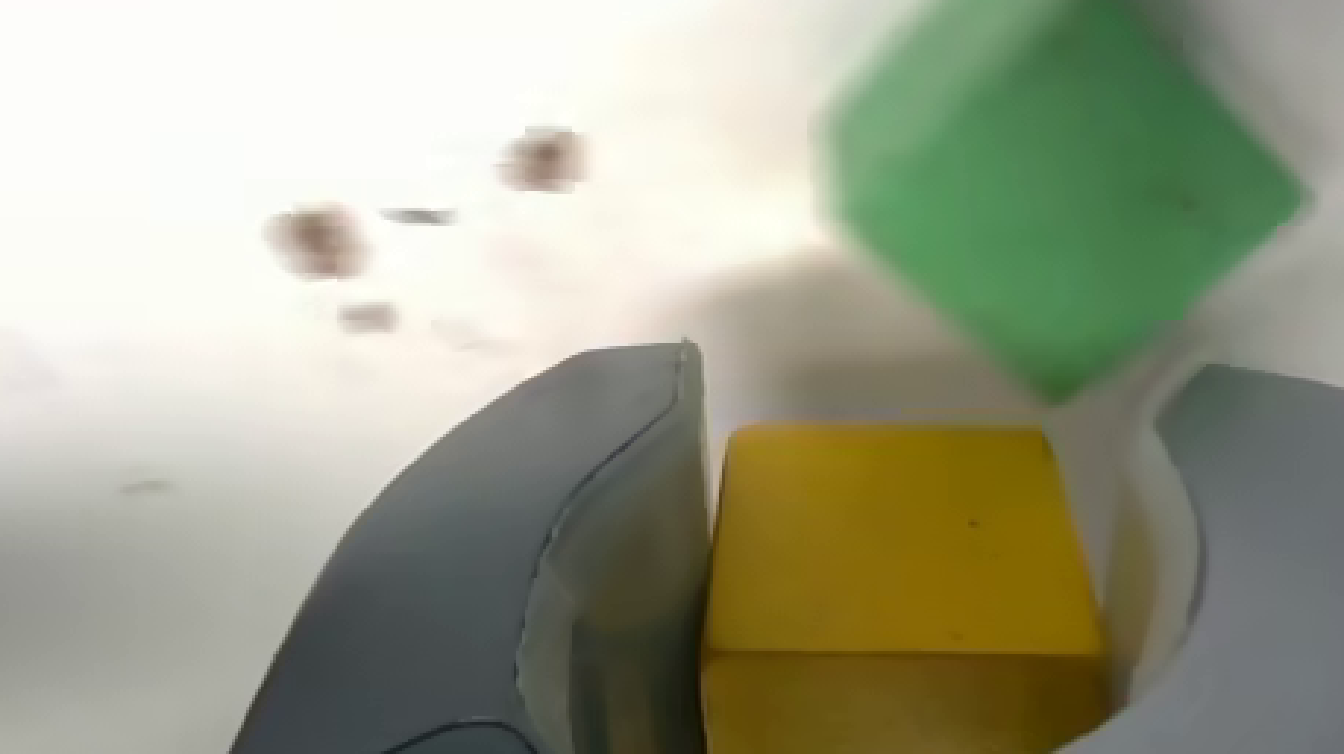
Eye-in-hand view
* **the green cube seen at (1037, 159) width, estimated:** 0.038 m
